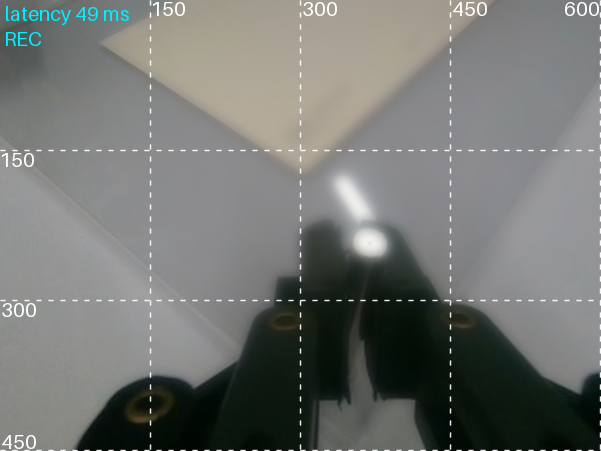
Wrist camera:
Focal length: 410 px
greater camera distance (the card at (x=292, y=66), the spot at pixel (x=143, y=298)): The card at (x=292, y=66)
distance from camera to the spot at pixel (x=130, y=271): 140 mm
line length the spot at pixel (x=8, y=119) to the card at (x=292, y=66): 128 mm
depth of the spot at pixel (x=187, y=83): 190 mm
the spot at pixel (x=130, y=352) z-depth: 125 mm
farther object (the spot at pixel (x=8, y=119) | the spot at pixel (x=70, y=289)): The spot at pixel (x=8, y=119)
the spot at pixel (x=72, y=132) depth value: 176 mm
